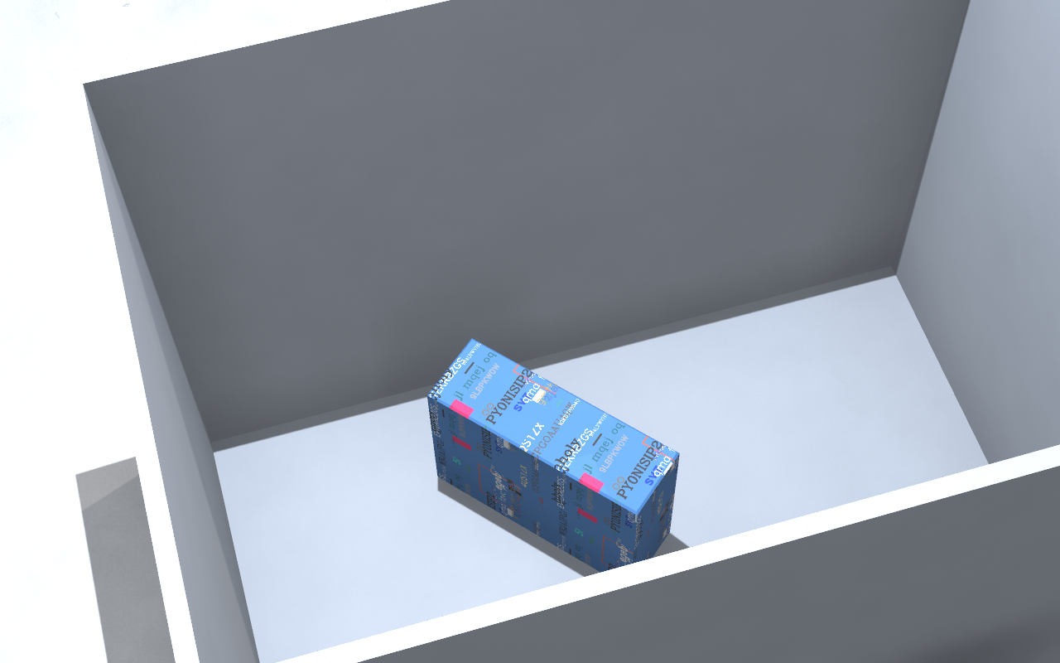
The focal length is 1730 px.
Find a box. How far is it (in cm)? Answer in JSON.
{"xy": [551, 460], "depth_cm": 60.3}
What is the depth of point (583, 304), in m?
0.677
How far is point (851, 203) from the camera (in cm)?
67.3
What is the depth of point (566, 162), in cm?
59.7
